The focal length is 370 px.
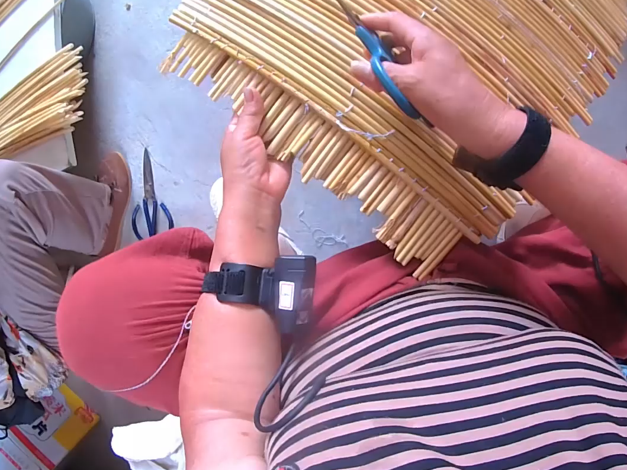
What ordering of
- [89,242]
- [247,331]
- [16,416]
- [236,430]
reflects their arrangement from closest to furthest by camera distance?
[236,430] → [247,331] → [16,416] → [89,242]

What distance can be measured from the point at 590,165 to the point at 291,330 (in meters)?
0.276

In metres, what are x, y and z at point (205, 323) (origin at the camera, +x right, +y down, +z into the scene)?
(-0.098, 0.080, 0.314)

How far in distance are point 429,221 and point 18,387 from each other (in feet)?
2.340

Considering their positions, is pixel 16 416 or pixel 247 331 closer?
pixel 247 331

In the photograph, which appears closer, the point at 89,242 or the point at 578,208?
the point at 578,208

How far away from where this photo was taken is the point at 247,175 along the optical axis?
1.102 ft

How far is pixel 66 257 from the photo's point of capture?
0.905 m

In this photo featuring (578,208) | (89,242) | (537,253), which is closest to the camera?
(578,208)

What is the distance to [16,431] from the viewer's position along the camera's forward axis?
0.686 meters

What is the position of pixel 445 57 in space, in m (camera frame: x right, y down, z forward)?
(0.092, -0.126, 0.223)

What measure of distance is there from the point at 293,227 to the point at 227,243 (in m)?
0.372

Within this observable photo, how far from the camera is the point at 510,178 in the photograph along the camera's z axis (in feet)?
0.762

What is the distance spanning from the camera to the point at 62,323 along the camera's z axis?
0.284 metres

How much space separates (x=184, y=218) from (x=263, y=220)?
444mm

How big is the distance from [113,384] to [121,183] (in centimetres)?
53.4

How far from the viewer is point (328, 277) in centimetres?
40.1

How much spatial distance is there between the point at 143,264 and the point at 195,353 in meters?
0.102

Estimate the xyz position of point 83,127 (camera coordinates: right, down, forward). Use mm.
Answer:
(-558, -270, 735)

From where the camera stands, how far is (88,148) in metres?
0.747

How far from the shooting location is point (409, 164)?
349 mm

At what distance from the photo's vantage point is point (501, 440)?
0.504ft

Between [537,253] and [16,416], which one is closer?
[537,253]
